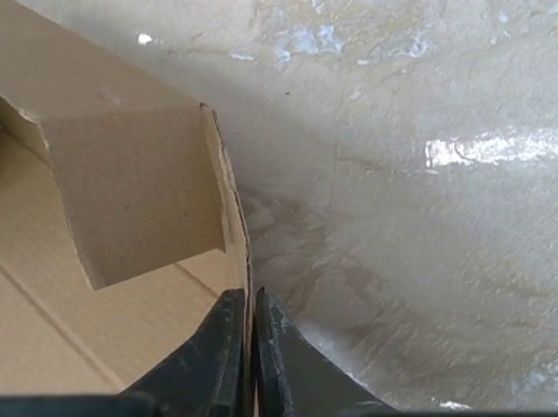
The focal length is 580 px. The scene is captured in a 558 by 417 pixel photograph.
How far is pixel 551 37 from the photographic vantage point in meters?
0.20

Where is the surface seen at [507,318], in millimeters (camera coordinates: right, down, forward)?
(78, 38, 198)

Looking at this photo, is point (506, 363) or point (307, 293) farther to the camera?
point (307, 293)

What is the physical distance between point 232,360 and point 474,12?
0.17 m

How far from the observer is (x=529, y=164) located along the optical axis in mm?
198

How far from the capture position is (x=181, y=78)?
25.8 centimetres

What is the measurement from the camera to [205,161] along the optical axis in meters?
0.17

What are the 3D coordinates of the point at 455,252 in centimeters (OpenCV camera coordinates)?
(6.2, 1.6, 20.6)

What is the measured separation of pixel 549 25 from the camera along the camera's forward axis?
198mm

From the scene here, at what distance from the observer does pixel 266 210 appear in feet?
0.78

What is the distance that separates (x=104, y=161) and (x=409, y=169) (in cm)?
11.2

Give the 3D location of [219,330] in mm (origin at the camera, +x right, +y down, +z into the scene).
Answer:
(-12, 24, 110)

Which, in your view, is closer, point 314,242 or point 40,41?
point 40,41

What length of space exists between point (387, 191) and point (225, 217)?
7.2 centimetres

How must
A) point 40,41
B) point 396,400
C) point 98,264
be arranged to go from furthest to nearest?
point 396,400
point 40,41
point 98,264

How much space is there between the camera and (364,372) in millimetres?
217

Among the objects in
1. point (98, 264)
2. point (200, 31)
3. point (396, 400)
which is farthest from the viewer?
point (200, 31)

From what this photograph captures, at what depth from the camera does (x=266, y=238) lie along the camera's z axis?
237mm

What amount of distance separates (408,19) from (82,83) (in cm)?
12.2

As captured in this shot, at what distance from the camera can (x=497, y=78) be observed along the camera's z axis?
0.20m

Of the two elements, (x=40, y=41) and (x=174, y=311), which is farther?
(x=174, y=311)

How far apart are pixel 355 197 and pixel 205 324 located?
12.0cm

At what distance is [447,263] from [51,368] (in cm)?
15.9
